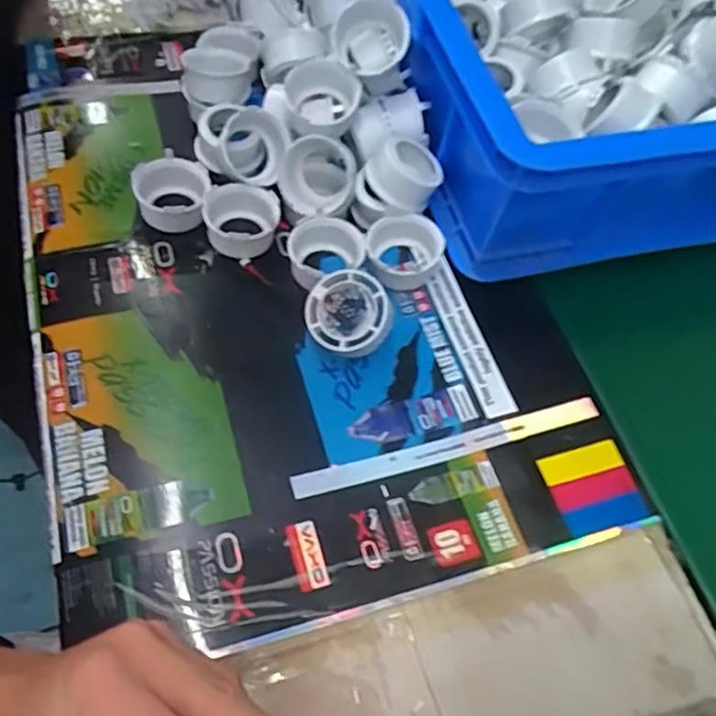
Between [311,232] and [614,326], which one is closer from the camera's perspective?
[311,232]

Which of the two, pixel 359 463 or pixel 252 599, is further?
pixel 359 463

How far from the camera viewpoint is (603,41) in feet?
1.474

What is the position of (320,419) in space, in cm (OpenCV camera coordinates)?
(-2.5, 4.0, 39.1)

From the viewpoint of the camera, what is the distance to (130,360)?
39.0cm

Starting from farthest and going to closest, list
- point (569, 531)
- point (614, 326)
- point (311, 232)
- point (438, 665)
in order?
point (614, 326) > point (311, 232) > point (569, 531) > point (438, 665)

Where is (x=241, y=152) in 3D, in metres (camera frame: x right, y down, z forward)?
(-0.093, -0.163, 0.482)

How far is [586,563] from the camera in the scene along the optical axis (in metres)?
0.363

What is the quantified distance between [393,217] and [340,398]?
0.468 feet

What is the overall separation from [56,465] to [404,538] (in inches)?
8.33

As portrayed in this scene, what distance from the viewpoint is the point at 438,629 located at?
0.338 meters

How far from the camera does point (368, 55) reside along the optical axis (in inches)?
19.05

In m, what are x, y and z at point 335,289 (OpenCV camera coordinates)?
(-0.015, -0.045, 0.406)

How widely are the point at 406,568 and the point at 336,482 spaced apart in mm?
65

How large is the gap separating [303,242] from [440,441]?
0.581 ft

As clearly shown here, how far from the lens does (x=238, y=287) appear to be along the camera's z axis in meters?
0.439

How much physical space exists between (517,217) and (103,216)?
297 mm

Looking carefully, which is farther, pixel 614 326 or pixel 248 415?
pixel 614 326

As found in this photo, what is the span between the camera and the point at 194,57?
1.602 ft

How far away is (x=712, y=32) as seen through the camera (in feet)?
1.355

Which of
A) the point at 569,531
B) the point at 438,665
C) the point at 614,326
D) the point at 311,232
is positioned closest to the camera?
the point at 438,665

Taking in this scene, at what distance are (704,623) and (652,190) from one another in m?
0.270

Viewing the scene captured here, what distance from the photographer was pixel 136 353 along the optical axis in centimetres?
39.3
